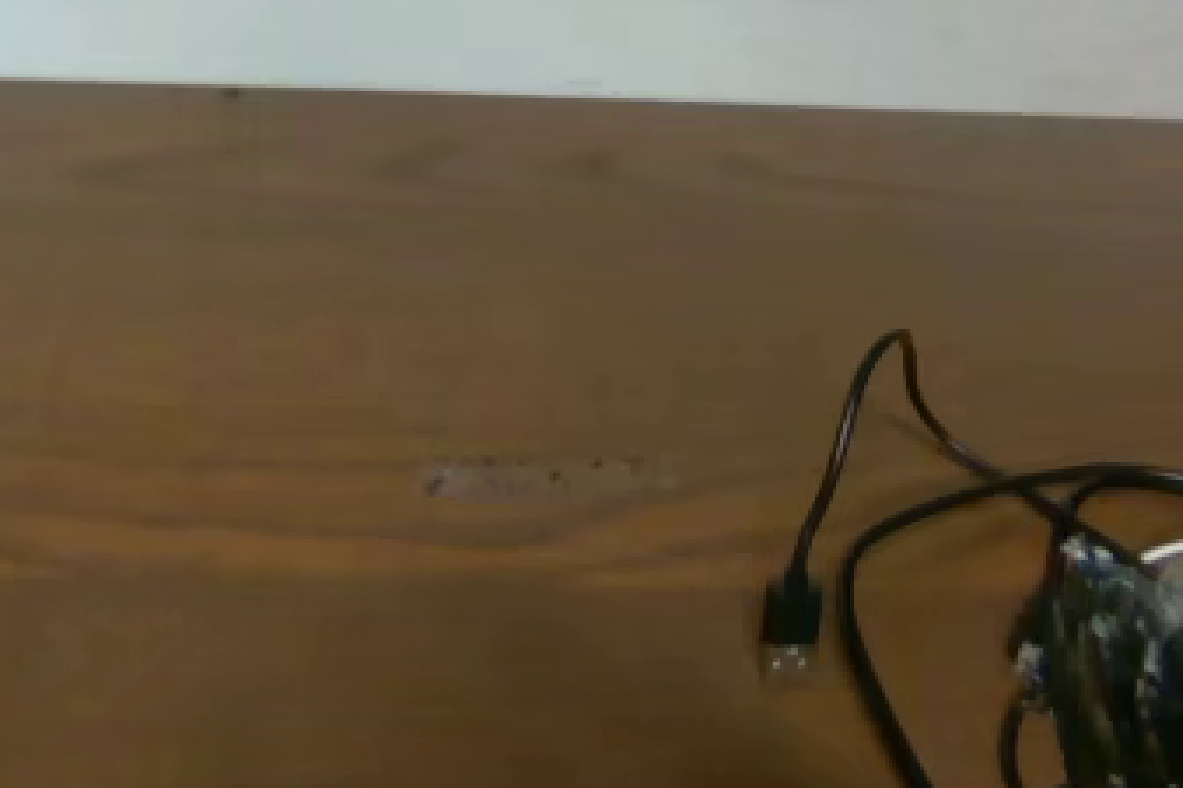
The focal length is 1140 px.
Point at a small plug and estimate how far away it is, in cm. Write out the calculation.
Location: (792, 597)
Edges: (783, 678), (798, 571)
Apparent size = sqrt((798 - 783)**2 + (678 - 571)**2) = 108 px
True size ~ 3.0 cm
Depth = focal length * true size / apparent size = 1140 * 3.0 / 108 = 31.7 cm
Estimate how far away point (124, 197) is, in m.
0.504
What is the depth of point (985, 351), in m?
0.435
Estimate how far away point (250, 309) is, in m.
0.437
